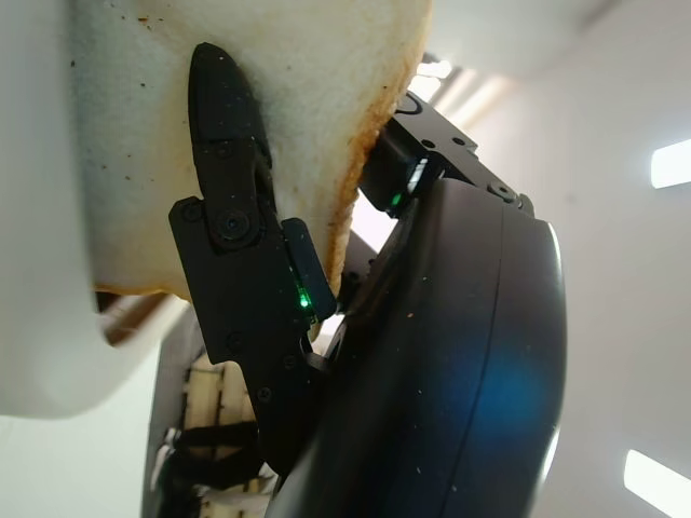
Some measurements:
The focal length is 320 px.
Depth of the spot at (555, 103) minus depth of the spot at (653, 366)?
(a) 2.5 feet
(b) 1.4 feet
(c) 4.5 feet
(a)
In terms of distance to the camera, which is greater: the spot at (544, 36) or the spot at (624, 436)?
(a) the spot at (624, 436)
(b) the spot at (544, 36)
(b)
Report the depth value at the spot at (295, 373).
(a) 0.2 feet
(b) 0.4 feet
(a)
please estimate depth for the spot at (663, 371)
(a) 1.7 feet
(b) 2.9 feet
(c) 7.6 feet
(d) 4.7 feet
(d)
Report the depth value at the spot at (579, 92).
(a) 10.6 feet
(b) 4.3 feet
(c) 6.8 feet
(c)
